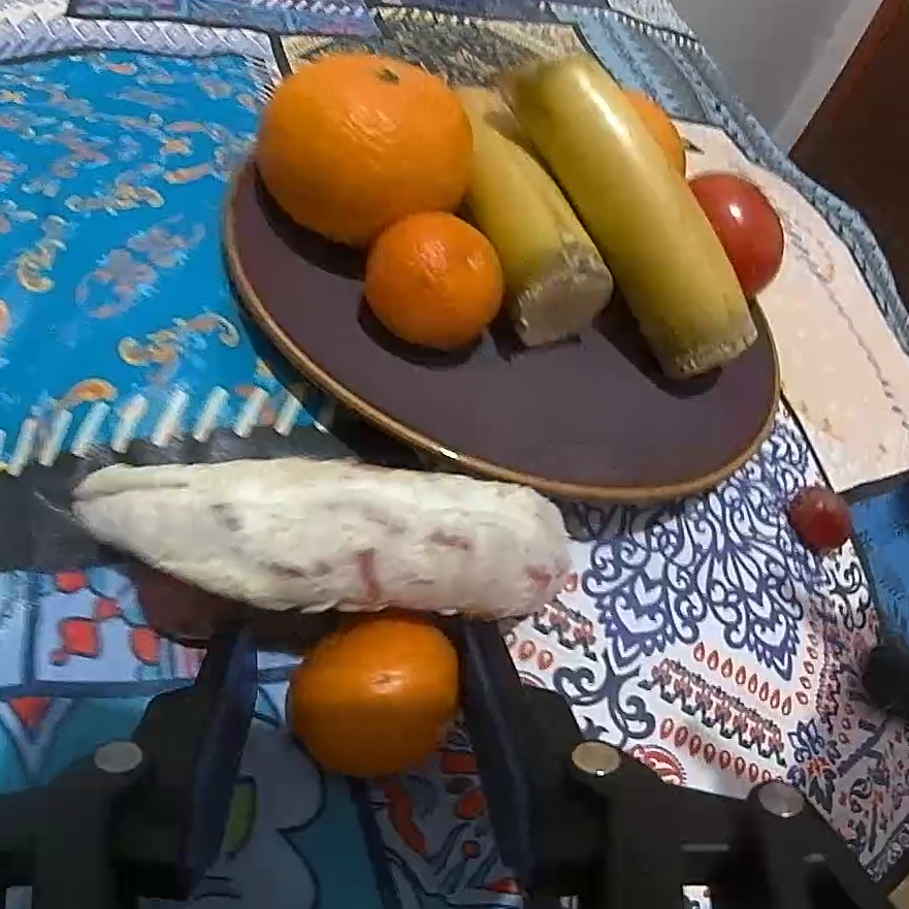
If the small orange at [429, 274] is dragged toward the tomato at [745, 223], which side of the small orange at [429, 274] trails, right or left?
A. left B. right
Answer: A
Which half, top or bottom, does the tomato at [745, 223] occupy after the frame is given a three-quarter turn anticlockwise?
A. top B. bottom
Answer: B
